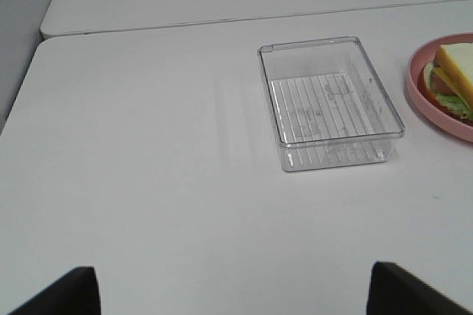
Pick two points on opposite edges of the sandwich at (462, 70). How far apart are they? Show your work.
Real span ~ 9.7 cm
Edge pixels: (462, 43), (462, 119)
Span in the image = 119 - 43 = 76 px
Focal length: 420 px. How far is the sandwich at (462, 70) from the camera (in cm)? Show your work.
Depth = focal length * real span / span in the image = 420 * 9.7 / 76 = 53.6 cm
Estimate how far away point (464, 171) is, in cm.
46.2
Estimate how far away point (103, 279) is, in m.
0.397
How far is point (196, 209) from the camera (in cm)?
44.6
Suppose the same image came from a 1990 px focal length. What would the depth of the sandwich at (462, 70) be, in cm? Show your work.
Depth = focal length * real span / span in the image = 1990 * 9.7 / 76 = 254.0 cm
